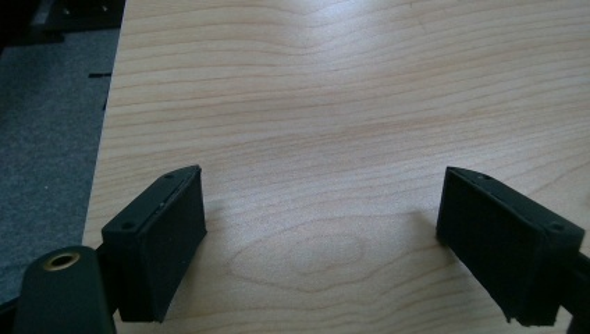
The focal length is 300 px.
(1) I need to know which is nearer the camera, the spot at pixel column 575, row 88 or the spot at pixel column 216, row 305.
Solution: The spot at pixel column 216, row 305.
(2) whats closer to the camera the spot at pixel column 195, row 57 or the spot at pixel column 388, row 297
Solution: The spot at pixel column 388, row 297.
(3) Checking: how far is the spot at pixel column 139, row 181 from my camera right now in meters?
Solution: Roughly 0.110 metres.
